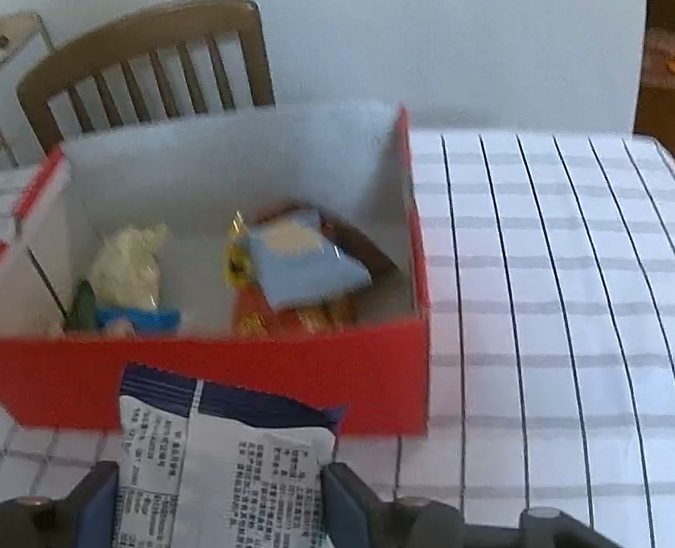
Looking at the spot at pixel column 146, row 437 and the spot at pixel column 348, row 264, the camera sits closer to the spot at pixel column 146, row 437.
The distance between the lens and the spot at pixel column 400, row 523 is 9.4 centimetres.
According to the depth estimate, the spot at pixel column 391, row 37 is 117.8 centimetres from the camera.
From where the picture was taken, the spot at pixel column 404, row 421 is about 33.5 centimetres away.
